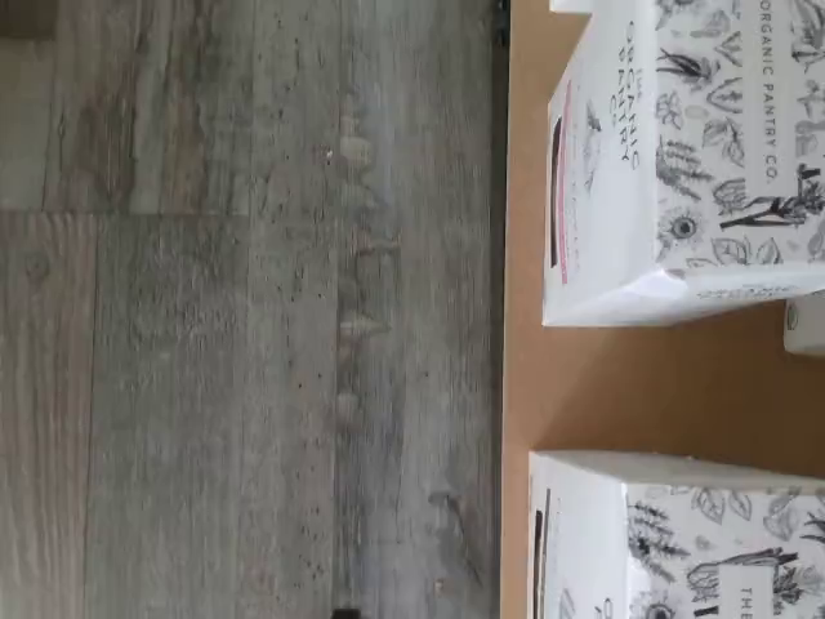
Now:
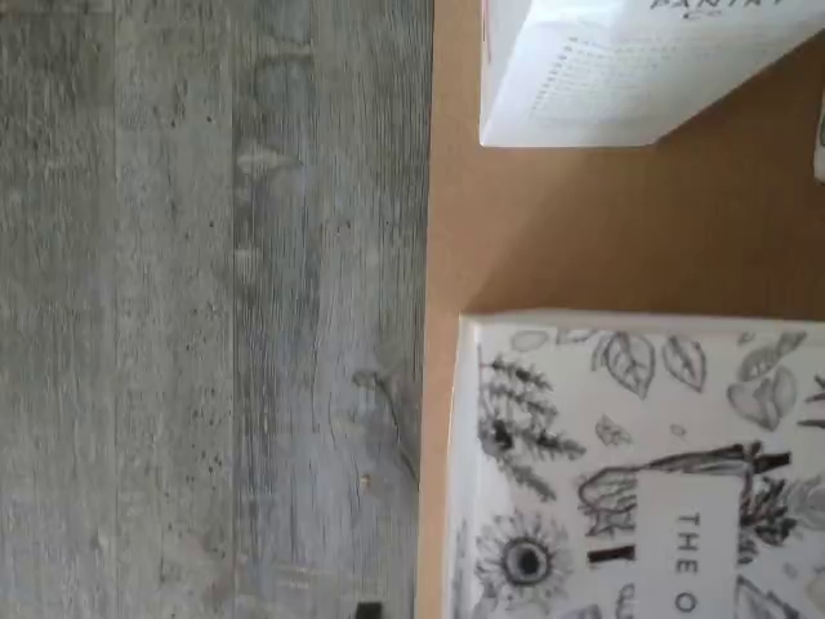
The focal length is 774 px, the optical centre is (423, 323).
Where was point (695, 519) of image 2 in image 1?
[749, 590]
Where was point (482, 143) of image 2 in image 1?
[544, 324]
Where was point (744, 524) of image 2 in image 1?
[775, 592]
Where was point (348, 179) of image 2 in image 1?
[426, 340]
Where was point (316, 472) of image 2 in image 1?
[400, 578]
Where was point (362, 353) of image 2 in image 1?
[437, 478]
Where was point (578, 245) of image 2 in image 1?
[616, 399]
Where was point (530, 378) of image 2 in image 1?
[657, 513]
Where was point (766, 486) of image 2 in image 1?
[785, 571]
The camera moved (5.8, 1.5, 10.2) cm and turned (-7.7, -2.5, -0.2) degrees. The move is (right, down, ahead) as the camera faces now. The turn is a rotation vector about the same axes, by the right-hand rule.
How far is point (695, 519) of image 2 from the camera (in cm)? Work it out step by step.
In image 1: (749, 590)
Lens distortion: small
Without the rotation = (749, 590) rotated by (7.7, 2.5, 0.2) degrees = (776, 483)
Parallax in x = 776 - 695 = 81 px
Pixels from centre = 776 - 423 = 353 px
Depth = (focal length · move right - pixels from centre · move ahead) / parallax = (774 · 5.8 - 353 · 10.2) / 81 = (4489.2 - 3600.6) / 81 = 888.6 / 81 = 11.0 cm
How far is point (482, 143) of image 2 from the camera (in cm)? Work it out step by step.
In image 1: (544, 324)
Lens distortion: small
Without the rotation = (544, 324) rotated by (7.7, 2.5, 0.2) degrees = (580, 219)
Parallax in x = 580 - 482 = 98 px
Pixels from centre = 580 - 423 = 157 px
Depth = (focal length · move right - pixels from centre · move ahead) / parallax = (774 · 5.8 - 157 · 10.2) / 98 = (4489.2 - 1601.4) / 98 = 2887.8 / 98 = 29.5 cm
